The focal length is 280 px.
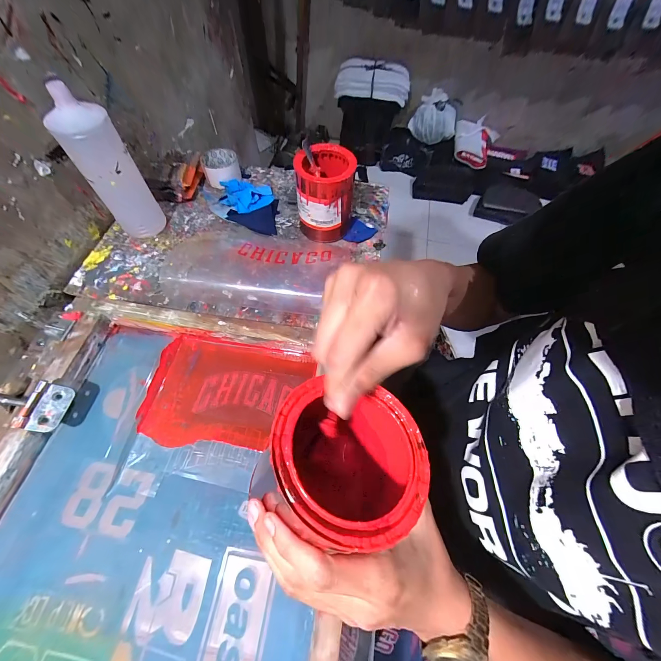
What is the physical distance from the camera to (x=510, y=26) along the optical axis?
1194mm

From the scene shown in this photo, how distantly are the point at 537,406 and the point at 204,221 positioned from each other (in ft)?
2.150

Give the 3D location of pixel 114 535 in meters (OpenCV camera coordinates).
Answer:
(-0.265, 0.251, 0.346)

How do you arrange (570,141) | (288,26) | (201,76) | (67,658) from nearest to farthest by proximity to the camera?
(67,658) → (201,76) → (288,26) → (570,141)

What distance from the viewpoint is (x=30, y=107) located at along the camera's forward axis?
42.0 cm

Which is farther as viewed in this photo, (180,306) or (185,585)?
(180,306)

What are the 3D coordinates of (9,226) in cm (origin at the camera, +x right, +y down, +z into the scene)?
(-49.2, -15.9, 43.2)

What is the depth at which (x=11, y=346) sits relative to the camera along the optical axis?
1.504 feet

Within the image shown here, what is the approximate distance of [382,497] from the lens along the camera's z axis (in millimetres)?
251

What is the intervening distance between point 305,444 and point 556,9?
1.888m

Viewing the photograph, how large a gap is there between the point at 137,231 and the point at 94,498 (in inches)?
18.42

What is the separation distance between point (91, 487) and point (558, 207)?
627 millimetres

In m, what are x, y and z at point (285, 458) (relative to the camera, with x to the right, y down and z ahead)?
(-0.027, 0.079, 0.174)

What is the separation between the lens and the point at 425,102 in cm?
152.7

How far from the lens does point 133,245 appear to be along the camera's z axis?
0.569 m

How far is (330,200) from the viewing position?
0.506 metres

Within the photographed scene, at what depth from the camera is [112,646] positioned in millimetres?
302

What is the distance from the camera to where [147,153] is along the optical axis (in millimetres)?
661

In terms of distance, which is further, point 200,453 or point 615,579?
point 200,453

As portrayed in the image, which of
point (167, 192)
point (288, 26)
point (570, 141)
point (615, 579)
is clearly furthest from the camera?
point (570, 141)

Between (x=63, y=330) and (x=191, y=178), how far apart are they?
40.9 cm

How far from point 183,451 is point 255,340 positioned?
183 millimetres

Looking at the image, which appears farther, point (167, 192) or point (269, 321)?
point (167, 192)
